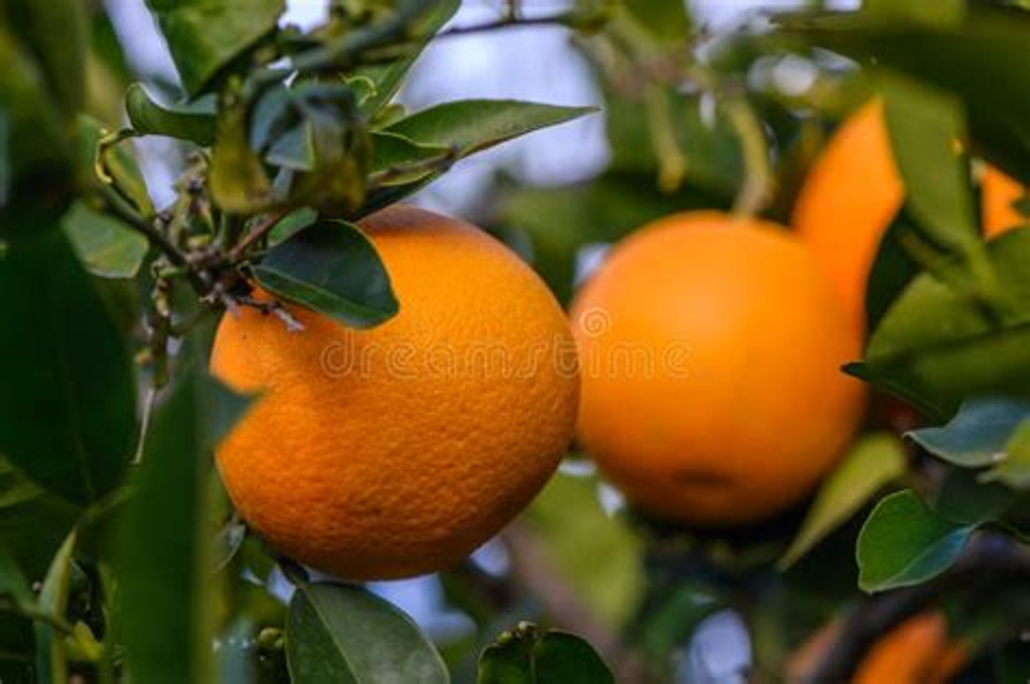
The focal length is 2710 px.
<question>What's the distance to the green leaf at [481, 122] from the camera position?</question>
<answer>around 600 mm</answer>
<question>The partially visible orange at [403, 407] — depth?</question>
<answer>around 568 mm</answer>
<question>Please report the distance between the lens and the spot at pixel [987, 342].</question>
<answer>around 626 mm</answer>
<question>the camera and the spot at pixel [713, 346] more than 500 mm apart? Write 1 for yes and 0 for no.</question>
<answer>1</answer>
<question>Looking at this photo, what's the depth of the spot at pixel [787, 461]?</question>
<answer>around 786 mm</answer>
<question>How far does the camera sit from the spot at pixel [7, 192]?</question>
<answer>around 493 mm</answer>
